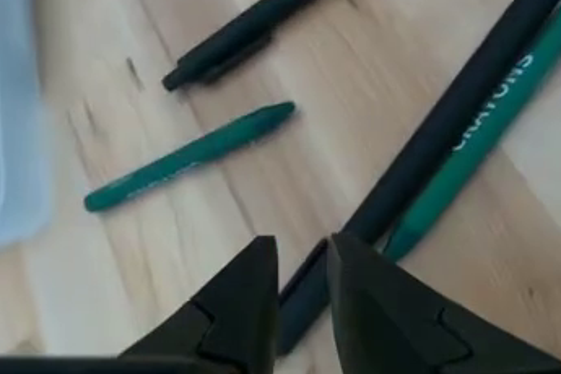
Operator: With pixel x increasing to the right, is the image centre's x minus the black pen seen at 421,156's x-coordinate positive or negative?
Robot: negative
Operator: To fix the centring error on the black pen seen at 421,156, should the camera be rotated left or right?
Robot: right
